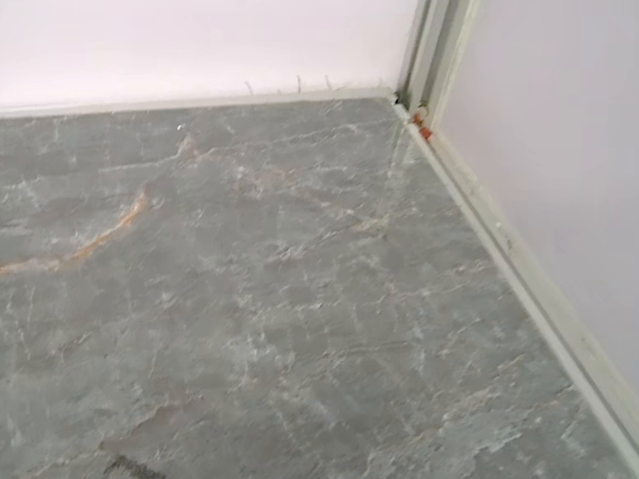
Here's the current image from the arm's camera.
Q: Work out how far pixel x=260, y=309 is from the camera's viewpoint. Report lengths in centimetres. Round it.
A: 32 cm
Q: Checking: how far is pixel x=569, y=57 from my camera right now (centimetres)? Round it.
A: 39 cm
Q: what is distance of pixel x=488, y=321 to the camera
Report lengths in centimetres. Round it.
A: 34 cm
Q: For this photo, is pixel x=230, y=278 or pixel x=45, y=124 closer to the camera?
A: pixel x=230, y=278
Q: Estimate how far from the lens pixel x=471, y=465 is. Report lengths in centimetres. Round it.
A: 27 cm
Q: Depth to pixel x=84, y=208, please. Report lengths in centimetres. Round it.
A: 35 cm
